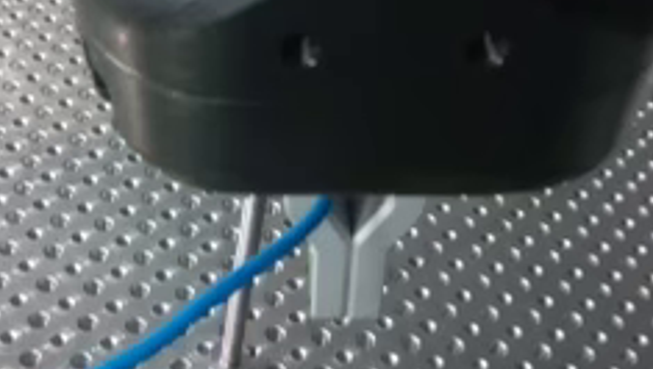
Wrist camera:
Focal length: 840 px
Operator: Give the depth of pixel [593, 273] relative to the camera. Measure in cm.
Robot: 42.3 cm
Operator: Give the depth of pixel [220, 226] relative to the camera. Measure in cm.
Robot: 40.3 cm
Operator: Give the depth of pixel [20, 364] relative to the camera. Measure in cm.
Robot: 32.6 cm
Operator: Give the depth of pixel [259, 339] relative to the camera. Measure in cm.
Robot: 35.6 cm
